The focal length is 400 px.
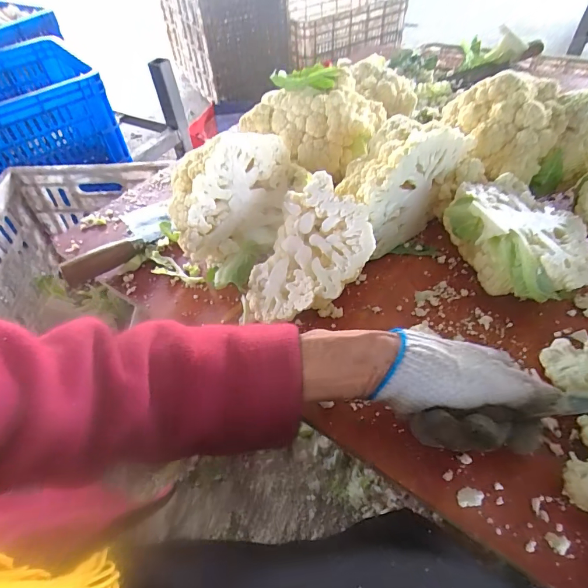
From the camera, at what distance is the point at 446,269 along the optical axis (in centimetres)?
45.9

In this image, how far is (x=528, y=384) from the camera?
11.21 inches

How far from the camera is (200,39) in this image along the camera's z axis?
4.703 feet

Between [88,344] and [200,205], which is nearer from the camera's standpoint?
[88,344]

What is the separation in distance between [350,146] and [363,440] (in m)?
0.359

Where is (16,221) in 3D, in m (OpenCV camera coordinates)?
(-0.538, -0.140, 0.775)

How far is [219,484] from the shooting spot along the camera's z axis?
0.669 metres

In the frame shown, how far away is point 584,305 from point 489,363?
0.199 m

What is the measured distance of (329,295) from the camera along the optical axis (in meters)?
0.389

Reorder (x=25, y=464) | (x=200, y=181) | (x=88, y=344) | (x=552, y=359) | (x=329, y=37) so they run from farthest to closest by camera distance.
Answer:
(x=329, y=37) > (x=200, y=181) > (x=552, y=359) > (x=88, y=344) > (x=25, y=464)

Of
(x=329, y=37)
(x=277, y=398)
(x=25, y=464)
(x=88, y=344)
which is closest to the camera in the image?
(x=25, y=464)

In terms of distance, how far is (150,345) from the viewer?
0.283m

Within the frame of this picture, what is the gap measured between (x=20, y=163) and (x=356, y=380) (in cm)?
81.9

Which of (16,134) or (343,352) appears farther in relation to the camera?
(16,134)

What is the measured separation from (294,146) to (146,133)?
113.6 cm

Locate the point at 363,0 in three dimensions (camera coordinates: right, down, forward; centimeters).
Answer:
(27.8, -117.3, 159.8)

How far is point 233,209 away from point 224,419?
0.809ft

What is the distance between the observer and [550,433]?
33.1 centimetres

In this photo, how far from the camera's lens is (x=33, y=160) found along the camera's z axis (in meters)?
0.793

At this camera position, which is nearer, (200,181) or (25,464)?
(25,464)

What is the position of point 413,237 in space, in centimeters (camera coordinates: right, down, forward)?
(14.6, -7.0, 49.0)

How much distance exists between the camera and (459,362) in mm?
282

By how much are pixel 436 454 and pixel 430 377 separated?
8.8cm
